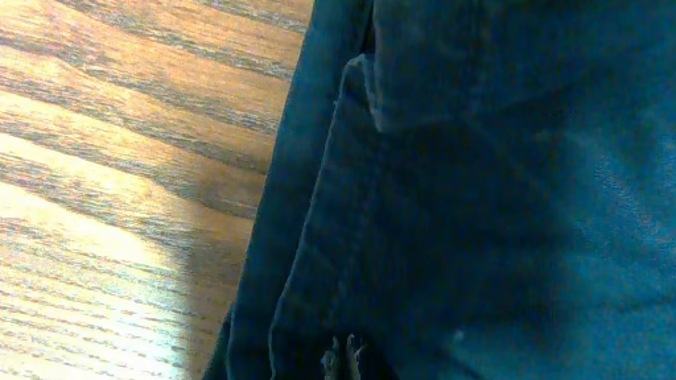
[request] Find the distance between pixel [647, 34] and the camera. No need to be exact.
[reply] 10 cm
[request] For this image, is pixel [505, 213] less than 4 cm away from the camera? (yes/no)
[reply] no
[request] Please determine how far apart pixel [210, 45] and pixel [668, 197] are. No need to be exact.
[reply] 12 cm
